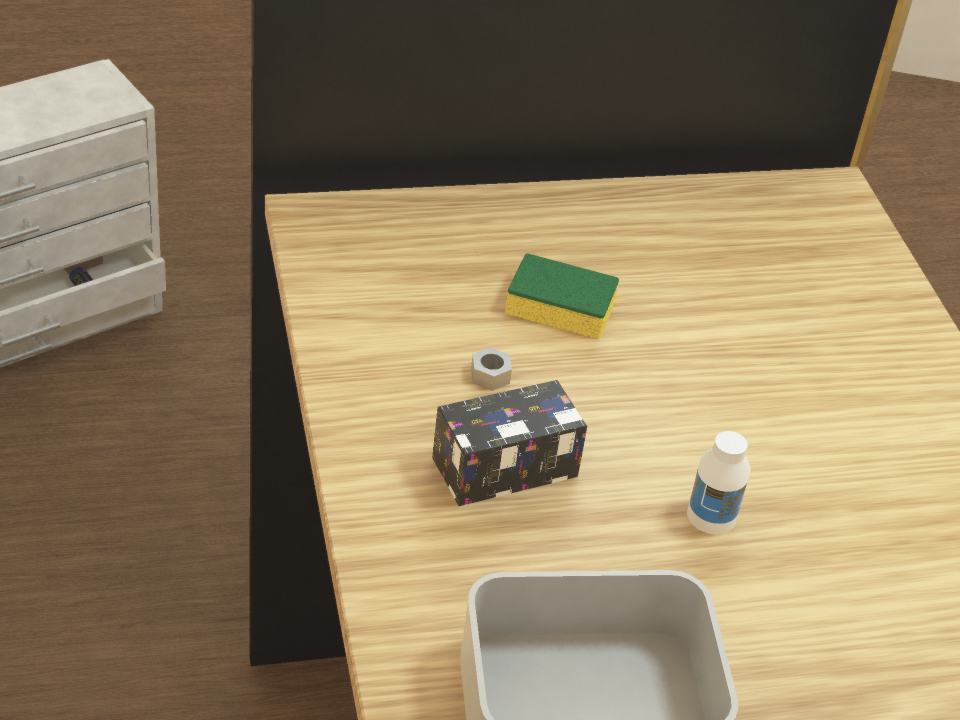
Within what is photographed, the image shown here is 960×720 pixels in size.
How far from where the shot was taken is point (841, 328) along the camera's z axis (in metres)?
1.854

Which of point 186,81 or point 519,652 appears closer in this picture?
point 519,652

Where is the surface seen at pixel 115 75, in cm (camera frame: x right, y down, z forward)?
(-62.8, -49.0, 292.0)

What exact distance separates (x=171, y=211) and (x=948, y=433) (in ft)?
6.587

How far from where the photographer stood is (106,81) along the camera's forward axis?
2.904 metres

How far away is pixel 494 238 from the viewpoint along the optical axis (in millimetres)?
1915

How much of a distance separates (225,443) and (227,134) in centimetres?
92.7

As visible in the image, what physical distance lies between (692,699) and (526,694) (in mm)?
144

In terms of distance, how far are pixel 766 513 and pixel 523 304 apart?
13.84 inches

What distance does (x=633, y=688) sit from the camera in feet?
4.786

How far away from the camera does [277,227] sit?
1.894 metres

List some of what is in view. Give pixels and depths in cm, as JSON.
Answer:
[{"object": "sponge", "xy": [562, 296], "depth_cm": 179.4}, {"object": "bottle", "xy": [720, 484], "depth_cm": 156.3}]

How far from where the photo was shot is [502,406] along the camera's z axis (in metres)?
1.608

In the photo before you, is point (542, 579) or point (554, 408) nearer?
point (542, 579)

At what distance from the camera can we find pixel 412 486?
5.304 ft

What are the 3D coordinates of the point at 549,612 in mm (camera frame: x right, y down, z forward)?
(60, 220, 1474)

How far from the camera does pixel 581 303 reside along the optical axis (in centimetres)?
178.8

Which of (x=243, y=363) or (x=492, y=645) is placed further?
(x=243, y=363)
